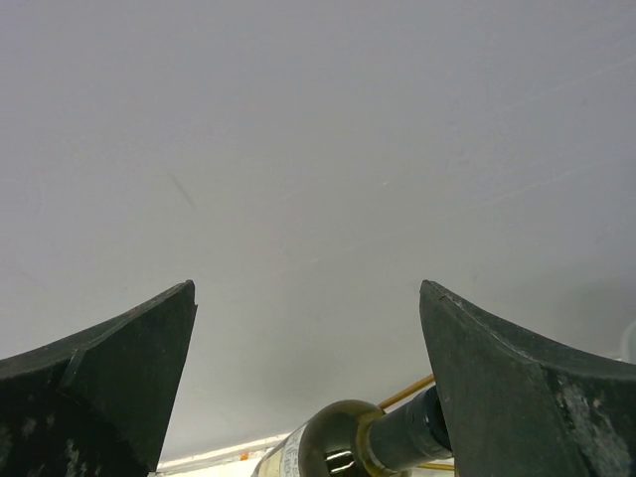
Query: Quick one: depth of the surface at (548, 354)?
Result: 7.7 cm
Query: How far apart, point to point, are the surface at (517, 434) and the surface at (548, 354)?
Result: 1.7 cm
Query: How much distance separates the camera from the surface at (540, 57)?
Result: 18.9 cm
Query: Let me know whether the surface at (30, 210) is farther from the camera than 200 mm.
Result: yep
